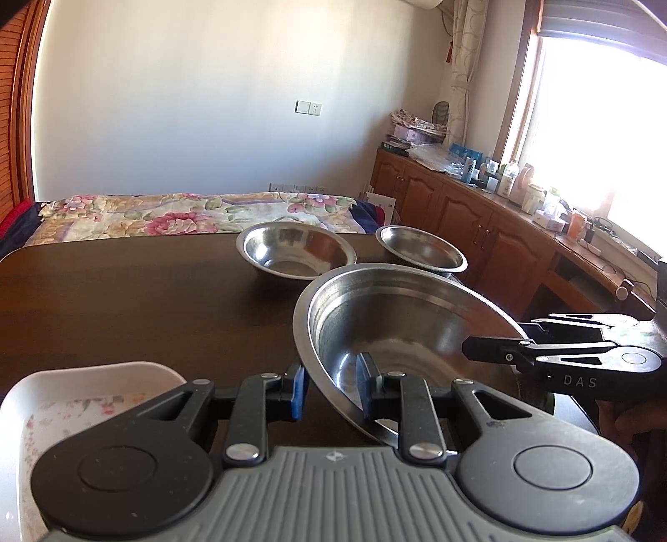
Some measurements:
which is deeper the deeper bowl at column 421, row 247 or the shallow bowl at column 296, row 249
the deeper bowl
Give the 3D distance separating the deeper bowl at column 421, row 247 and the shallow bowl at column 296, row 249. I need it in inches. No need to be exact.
8 inches
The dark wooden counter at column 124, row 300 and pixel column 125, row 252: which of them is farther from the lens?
pixel column 125, row 252
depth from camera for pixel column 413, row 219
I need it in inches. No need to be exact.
75 inches
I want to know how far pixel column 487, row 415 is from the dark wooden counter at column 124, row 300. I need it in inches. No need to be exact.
13 inches
